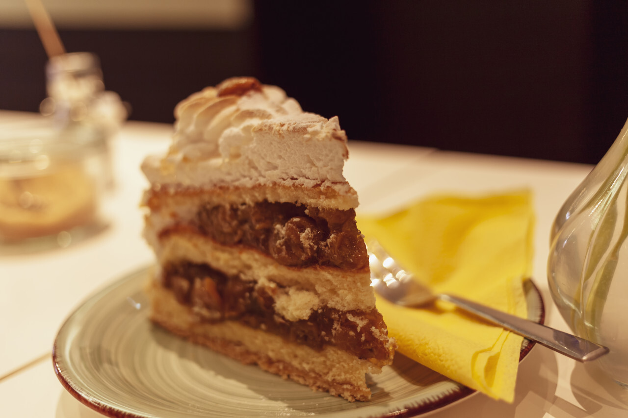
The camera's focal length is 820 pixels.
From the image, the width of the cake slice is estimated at 8 centimetres.
